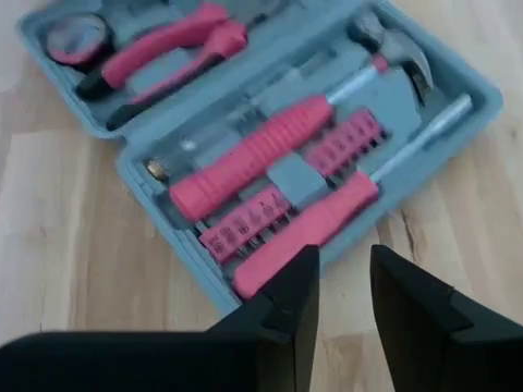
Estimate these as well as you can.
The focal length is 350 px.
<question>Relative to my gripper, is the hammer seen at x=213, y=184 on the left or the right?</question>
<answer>left</answer>
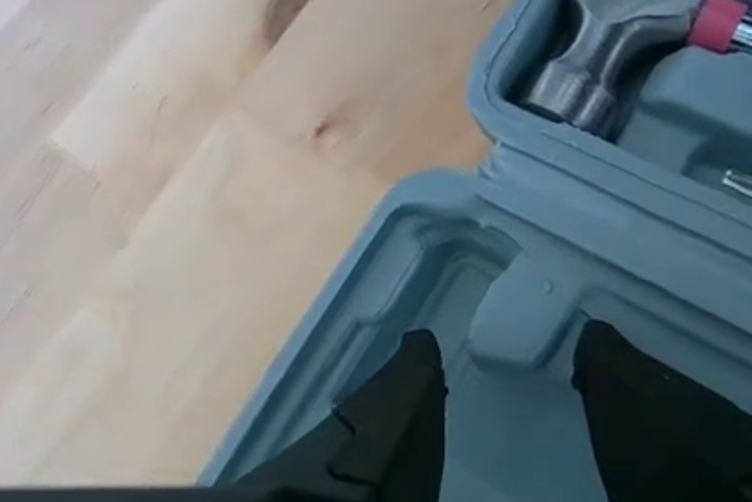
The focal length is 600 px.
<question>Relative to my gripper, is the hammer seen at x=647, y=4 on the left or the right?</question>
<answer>right</answer>
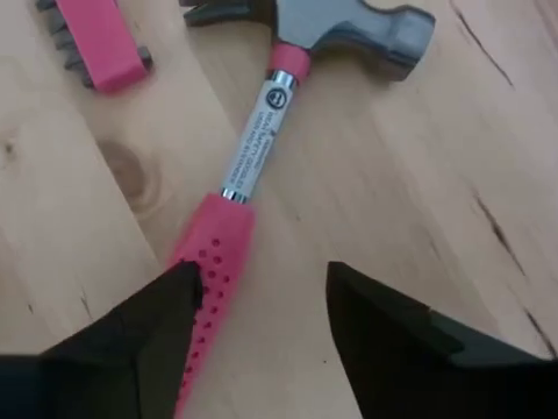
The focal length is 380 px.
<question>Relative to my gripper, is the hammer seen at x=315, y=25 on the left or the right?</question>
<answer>right</answer>
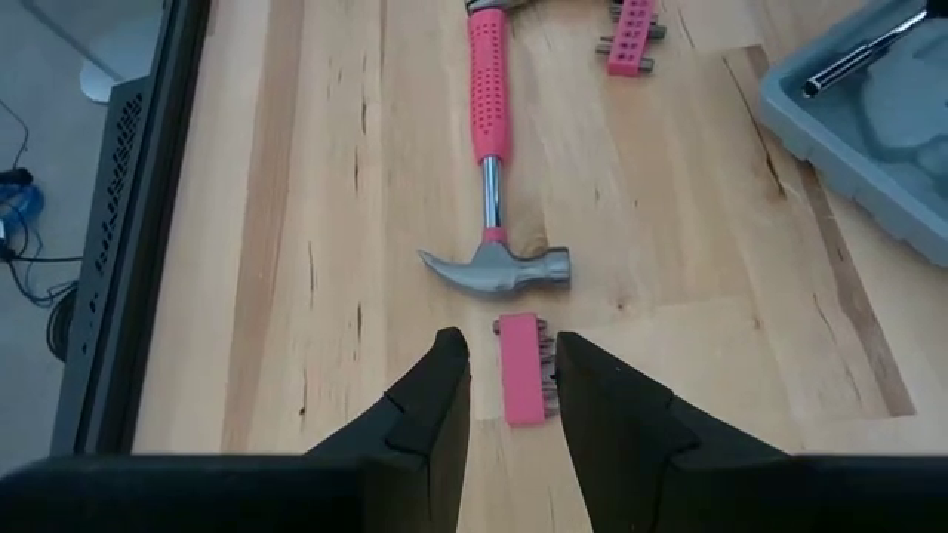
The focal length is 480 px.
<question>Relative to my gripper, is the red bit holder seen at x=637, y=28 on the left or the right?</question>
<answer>right</answer>
